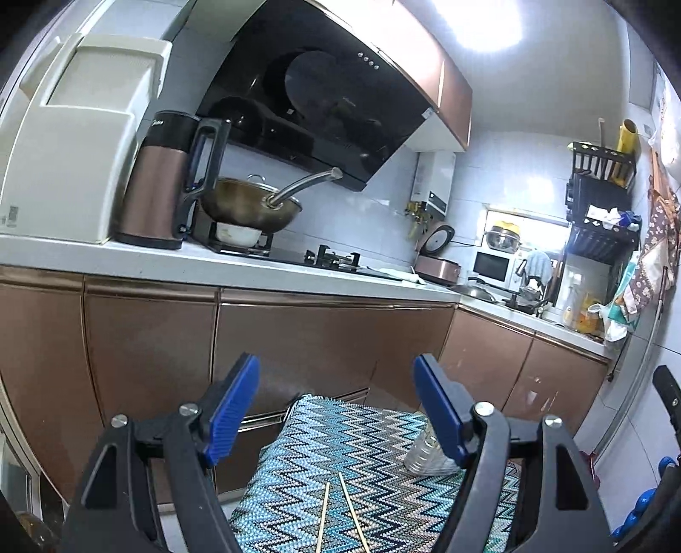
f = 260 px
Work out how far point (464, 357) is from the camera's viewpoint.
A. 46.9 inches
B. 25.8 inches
A.
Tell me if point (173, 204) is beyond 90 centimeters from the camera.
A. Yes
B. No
B.
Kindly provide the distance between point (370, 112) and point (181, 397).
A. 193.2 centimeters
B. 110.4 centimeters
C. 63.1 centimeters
B.
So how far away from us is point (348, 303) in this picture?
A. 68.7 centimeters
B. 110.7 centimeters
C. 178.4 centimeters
A.
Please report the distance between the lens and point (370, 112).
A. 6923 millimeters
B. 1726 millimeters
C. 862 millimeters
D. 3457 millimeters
C.
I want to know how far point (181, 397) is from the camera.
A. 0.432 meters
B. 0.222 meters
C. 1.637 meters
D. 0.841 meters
A.
